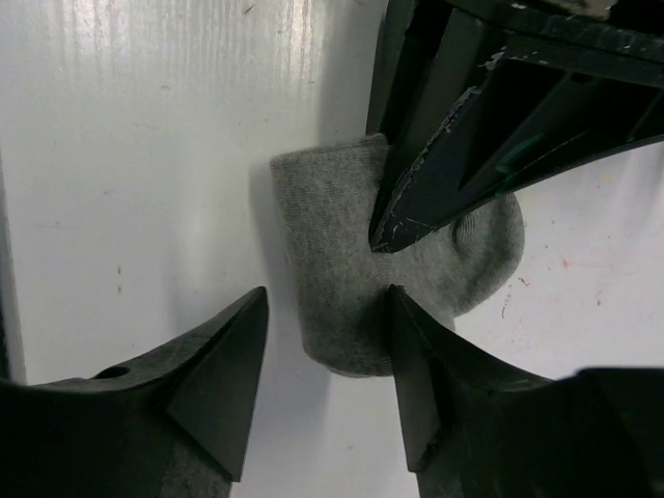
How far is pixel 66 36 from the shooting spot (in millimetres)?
127

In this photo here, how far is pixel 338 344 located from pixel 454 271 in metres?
0.060

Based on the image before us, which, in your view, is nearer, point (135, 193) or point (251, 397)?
point (251, 397)

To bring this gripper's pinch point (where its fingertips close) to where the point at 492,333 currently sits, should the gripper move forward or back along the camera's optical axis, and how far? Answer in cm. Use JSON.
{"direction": "forward", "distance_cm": 6.8}

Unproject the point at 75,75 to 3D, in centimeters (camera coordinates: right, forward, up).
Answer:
(-8.6, 13.0, 5.6)

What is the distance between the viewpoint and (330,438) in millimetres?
205

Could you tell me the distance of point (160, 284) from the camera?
0.158 m

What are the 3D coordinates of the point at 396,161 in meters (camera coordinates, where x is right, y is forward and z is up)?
(0.018, 0.129, 0.027)

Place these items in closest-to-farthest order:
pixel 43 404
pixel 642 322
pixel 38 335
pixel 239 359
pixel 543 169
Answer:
pixel 43 404
pixel 239 359
pixel 543 169
pixel 38 335
pixel 642 322

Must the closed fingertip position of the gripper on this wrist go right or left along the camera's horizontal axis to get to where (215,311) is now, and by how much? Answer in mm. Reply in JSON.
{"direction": "left", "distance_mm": 46}

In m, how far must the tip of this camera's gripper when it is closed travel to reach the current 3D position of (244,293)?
0.040

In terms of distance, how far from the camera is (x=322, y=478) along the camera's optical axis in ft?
0.693

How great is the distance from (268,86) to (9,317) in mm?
125

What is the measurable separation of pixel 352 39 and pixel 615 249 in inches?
7.29

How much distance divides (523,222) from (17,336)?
0.209 m

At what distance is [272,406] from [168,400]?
133mm

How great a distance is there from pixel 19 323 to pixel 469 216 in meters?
0.177

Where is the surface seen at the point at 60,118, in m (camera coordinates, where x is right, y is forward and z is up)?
(-0.092, 0.133, 0.042)

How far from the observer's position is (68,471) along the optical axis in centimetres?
4.7

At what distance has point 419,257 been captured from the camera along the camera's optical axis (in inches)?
6.16

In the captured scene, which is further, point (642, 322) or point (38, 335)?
point (642, 322)

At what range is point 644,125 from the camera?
0.118 metres

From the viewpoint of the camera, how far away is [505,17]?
0.278 ft

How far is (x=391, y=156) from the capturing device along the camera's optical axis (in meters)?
0.132

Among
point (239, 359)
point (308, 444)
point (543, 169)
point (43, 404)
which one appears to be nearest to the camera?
point (43, 404)

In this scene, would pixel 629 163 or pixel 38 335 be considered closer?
pixel 38 335

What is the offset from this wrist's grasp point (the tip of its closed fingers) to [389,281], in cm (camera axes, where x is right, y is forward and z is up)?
(2.3, 0.0, 0.6)
